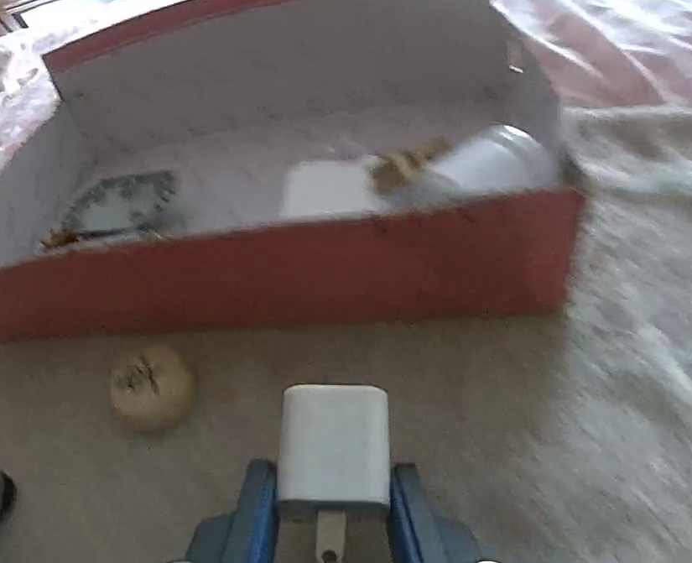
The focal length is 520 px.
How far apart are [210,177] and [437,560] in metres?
0.24

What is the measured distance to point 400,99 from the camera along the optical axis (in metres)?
0.29

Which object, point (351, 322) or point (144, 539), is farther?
point (351, 322)

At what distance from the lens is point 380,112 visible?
0.29 m

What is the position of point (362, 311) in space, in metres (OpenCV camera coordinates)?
(0.006, 0.010, 0.177)

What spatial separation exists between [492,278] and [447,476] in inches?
2.53

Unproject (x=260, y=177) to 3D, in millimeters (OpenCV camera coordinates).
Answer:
(-43, -54, 259)

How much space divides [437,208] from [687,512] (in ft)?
0.38

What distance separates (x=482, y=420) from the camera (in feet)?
0.48

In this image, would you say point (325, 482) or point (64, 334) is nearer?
point (325, 482)

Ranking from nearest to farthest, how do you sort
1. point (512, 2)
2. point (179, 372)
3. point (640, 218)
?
point (179, 372), point (640, 218), point (512, 2)

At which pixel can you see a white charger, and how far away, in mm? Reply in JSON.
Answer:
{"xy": [335, 443], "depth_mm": 108}

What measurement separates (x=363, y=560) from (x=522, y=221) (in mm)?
106

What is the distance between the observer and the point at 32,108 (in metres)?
0.56

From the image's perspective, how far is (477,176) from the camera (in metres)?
0.16

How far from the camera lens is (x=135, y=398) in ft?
0.53

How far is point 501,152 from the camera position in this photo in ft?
0.56

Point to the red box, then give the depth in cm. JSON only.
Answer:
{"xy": [281, 284], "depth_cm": 16.9}

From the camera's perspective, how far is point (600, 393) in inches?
5.73
